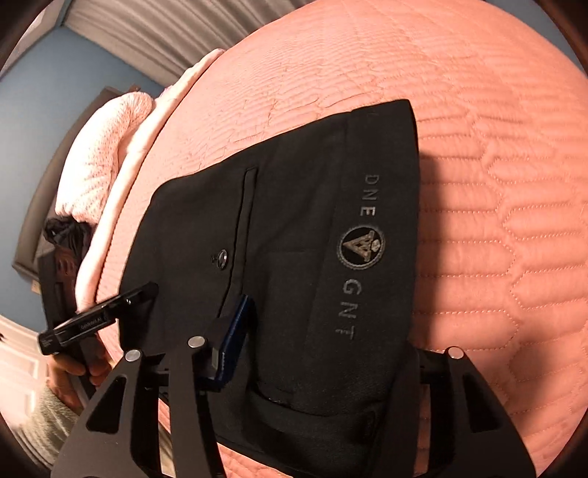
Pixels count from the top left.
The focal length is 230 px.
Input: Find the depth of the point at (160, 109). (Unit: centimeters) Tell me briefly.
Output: 82.7 centimetres.
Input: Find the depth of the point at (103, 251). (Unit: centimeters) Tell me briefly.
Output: 59.4 centimetres.
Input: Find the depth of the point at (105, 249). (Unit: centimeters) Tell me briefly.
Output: 60.0 centimetres.
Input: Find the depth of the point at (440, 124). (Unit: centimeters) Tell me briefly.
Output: 13.8 centimetres.
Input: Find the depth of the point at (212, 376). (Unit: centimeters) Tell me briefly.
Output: 6.4 centimetres.
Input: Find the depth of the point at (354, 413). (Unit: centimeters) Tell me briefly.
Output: 6.4 centimetres.
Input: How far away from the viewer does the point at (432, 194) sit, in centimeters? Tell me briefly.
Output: 13.0 centimetres from the camera.
